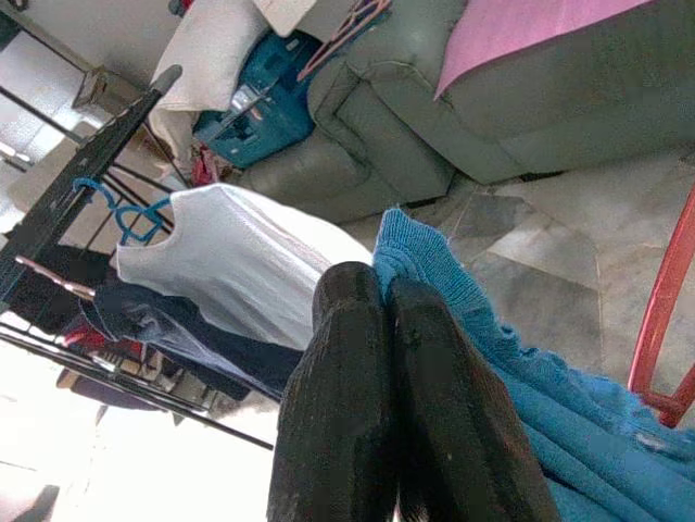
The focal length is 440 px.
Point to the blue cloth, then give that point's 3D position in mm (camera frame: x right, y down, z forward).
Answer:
[510,370], at (43, 29, 117)

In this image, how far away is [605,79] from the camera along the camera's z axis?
75.0cm

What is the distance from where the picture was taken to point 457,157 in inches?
43.83

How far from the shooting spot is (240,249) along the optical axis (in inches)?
27.91

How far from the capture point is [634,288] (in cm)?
81.1

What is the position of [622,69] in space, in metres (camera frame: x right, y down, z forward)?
(0.451, -0.316, 0.720)

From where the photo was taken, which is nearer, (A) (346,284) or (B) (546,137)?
(A) (346,284)

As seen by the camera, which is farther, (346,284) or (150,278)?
(150,278)

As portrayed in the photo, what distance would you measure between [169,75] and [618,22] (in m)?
0.718

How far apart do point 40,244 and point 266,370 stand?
38.5 centimetres

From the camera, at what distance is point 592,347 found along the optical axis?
2.647ft

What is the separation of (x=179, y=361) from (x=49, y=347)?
771 millimetres

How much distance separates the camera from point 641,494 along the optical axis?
103 mm

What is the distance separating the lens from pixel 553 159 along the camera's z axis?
3.207ft

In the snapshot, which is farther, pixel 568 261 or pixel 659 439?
pixel 568 261

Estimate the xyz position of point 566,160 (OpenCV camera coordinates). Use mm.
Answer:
(480, -222, 970)

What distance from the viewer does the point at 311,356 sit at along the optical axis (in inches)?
2.76

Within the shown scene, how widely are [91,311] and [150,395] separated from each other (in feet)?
2.164
